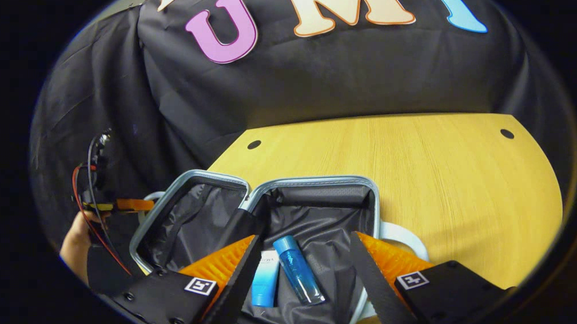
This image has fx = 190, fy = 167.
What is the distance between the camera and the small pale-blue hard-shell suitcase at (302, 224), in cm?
31.7
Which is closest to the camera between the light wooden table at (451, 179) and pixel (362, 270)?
pixel (362, 270)
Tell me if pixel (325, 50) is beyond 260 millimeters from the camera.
yep
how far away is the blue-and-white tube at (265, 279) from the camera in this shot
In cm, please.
23.6
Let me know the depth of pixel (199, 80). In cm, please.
60.6
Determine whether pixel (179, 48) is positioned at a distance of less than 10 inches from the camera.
nope
